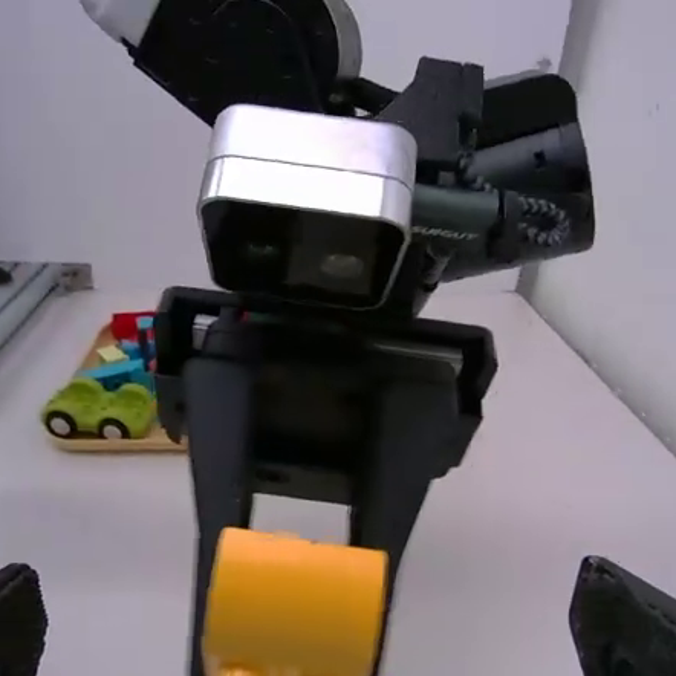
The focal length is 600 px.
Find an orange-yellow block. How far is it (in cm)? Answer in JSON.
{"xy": [294, 611], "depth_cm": 11.1}
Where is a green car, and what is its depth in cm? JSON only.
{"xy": [83, 406], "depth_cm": 52.8}
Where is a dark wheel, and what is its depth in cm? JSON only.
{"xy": [60, 424], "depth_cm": 51.8}
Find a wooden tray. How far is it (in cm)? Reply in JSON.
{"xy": [101, 343], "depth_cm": 68.6}
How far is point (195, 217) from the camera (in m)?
0.844
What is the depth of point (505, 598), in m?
0.397
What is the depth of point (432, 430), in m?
0.159
